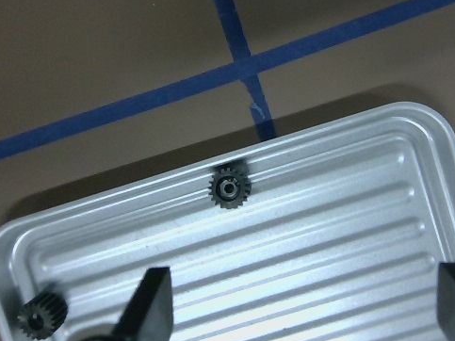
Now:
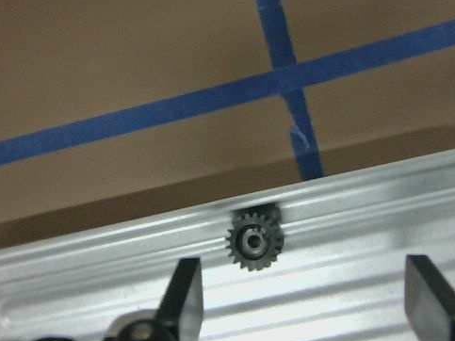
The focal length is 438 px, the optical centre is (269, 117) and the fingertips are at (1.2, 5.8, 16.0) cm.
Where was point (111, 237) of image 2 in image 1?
[120, 196]
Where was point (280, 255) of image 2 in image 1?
[249, 197]
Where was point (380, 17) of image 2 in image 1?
[310, 17]
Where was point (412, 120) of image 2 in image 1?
[338, 91]
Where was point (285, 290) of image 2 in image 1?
[255, 222]
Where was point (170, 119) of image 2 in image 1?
[159, 104]
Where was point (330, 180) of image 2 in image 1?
[280, 140]
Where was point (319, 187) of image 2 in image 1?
[273, 146]
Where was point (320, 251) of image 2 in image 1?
[278, 191]
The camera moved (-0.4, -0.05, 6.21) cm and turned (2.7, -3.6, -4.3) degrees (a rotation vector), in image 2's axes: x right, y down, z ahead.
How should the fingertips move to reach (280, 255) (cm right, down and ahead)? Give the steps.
Same point in image 1: (249, 197)
Lens distortion: small
Without the rotation = (249, 197) rotated by (-2.7, 3.6, 4.3) degrees = (270, 218)
Shift in y = 218 − 255 = -37 px
Pixels from centre = 218 − 117 = 101 px
Depth = (focal length × move down − pixels from centre × move ahead) ÷ shift = (438 × (-0.05) − 101 × 6.21) ÷ (-37) = (-21.9 − 627.21) ÷ (-37) = -649.11 ÷ (-37) = 17.5 cm
Right of the camera = (x − centre x) × depth ÷ focal length = (280 − 269) × 17.5 ÷ 438 = 0.4 cm
Down from the camera = (y − centre y) × depth ÷ focal length = (255 − 117) × 17.5 ÷ 438 = 5.5 cm
Offset = (right, down, depth) − fingertips = (0.4, 5.5, 17.5) − (1.2, 5.8, 16.0) = (-0.8, -0.3, 1.5) cm
If I closed now, would that point be between the fingertips? no
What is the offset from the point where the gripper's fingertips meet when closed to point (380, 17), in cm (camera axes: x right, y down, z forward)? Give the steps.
Same point in image 1: (310, 17)
Lens distortion: small
Without the rotation = (310, 17) rotated by (-2.7, 3.6, 4.3) degrees = (344, 42)
Shift in x = 344 − 380 = -36 px
Pixels from centre = 344 − 269 = 75 px
Depth = (focal length × move right − pixels from centre × move ahead) ÷ shift = (438 × (-0.4) − 75 × 6.21) ÷ (-36) = (-175.2 − 465.75) ÷ (-36) = -640.95 ÷ (-36) = 17.8 cm
Right of the camera = (x − centre x) × depth ÷ focal length = (380 − 269) × 17.8 ÷ 438 = 4.5 cm
Down from the camera = (y − centre y) × depth ÷ focal length = (17 − 117) × 17.8 ÷ 438 = -4.1 cm
Offset = (right, down, depth) − fingertips = (4.5, -4.1, 17.8) − (1.2, 5.8, 16.0) = (3.3, -9.9, 1.8) cm
If I closed now, would that point be between the fingertips? no
